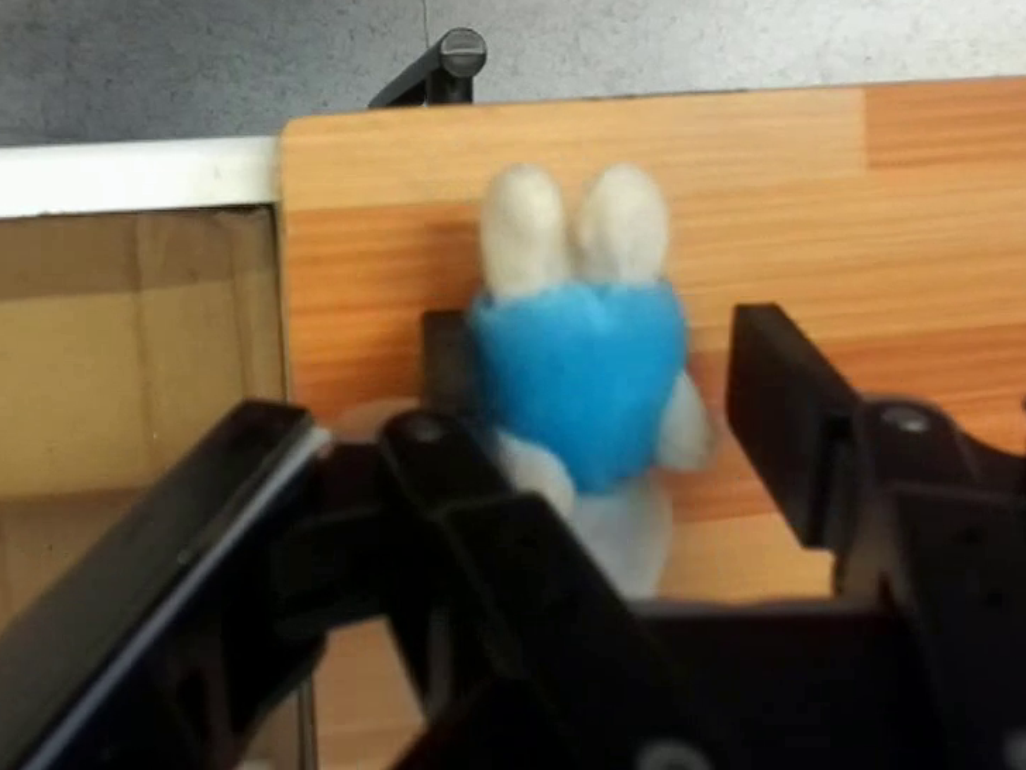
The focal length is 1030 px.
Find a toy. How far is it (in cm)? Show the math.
Pixel: (594, 405)
Edges: (485, 401), (685, 359)
Span in the image = √((685 - 485)² + (401 - 359)²) = 204 px
Actual span ≈ 3.3 cm
Depth = focal length · actual span / span in the image = 1030 · 3.3 / 204 = 16.7 cm
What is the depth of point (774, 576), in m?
0.206
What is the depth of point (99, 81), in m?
0.742
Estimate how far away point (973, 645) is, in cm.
8.0
